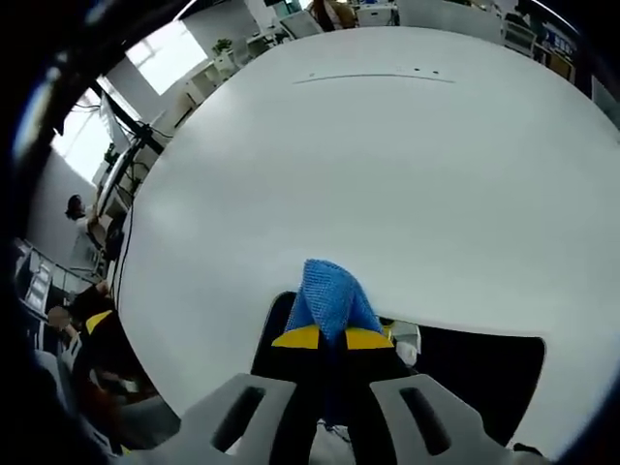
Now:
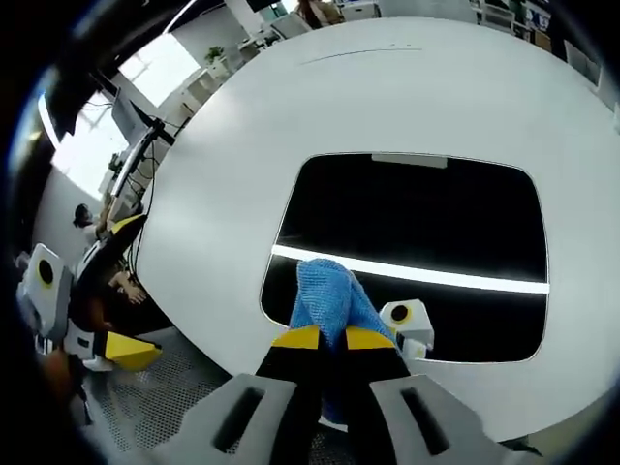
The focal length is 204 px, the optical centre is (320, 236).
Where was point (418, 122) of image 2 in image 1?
[444, 242]
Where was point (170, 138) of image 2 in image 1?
[159, 146]
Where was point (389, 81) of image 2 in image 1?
[412, 139]
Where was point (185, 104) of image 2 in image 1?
[189, 94]
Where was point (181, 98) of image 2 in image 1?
[185, 88]
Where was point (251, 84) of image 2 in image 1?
[240, 100]
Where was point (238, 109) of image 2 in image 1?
[219, 140]
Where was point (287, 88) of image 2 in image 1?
[275, 120]
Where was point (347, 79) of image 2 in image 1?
[353, 123]
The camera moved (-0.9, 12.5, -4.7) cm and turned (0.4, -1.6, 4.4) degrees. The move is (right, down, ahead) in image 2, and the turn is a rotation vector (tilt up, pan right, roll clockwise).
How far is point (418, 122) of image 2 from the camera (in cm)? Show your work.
In image 1: (444, 242)
Lens distortion: too large to triangulate
Estimated depth ~ 18.2 cm
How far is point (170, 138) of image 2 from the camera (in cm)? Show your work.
In image 1: (159, 146)
Lens distortion: too large to triangulate
Estimated depth ~ 66.3 cm
